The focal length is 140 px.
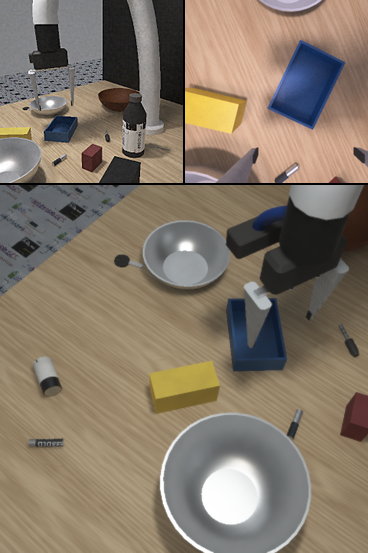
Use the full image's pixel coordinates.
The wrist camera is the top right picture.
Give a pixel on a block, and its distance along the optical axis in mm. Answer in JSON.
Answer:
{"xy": [204, 109], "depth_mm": 180}

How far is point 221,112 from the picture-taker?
18.0cm

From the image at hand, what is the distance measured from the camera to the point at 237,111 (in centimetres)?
18.1

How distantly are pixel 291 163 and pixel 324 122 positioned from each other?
87mm

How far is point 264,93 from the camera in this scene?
22.5 cm

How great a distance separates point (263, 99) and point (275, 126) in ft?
0.16

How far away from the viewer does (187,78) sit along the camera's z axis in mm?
225

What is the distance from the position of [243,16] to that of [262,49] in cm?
6.0

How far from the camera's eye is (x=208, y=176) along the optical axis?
0.17m

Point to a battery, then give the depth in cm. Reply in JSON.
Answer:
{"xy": [287, 173], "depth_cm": 21.8}

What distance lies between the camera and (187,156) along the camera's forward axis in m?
0.23

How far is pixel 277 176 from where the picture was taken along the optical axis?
0.23 m

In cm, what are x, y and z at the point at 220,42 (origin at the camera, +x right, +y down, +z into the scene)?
(-8.8, -7.8, 22.3)

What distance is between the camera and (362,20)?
219 mm

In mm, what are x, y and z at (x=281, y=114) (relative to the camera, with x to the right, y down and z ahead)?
(8, 33, 195)

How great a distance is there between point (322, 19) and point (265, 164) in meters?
0.26

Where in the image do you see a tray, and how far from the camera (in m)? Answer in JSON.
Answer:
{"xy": [306, 85], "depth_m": 0.221}
